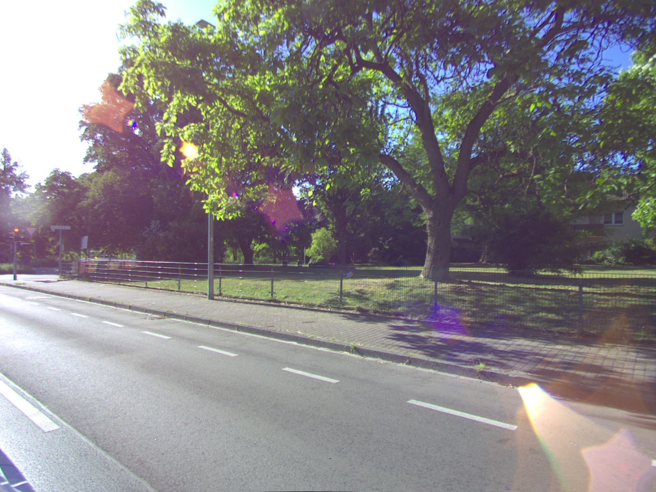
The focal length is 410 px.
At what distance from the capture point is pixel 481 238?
1864 cm

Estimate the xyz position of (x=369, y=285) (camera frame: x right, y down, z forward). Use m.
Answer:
(1.26, 1.19, 12.55)

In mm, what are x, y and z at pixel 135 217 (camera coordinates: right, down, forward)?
(-12216, -1767, 25400)

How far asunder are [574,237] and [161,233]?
67.1 feet

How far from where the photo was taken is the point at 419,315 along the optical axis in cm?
912

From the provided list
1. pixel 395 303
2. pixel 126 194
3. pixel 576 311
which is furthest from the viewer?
pixel 126 194

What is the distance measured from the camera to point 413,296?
10.8 meters

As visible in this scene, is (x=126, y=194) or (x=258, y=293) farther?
(x=126, y=194)

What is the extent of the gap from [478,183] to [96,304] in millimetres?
12149

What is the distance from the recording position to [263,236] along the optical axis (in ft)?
77.1

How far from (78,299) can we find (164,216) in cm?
1028

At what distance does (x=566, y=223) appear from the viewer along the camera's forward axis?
1633 cm

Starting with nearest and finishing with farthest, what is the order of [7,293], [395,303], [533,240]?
1. [395,303]
2. [533,240]
3. [7,293]

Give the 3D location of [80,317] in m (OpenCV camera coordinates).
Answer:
(-6.44, 1.82, 10.39)

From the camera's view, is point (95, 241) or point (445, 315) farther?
point (95, 241)

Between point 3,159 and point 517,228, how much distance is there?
6180 cm

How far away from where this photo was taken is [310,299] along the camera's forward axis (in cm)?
1178

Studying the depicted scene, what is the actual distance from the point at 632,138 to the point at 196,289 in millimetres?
13769

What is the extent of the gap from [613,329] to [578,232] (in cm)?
1072

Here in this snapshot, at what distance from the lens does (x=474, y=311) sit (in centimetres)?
910

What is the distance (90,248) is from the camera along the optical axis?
28.3m

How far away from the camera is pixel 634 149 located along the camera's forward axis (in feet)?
23.3
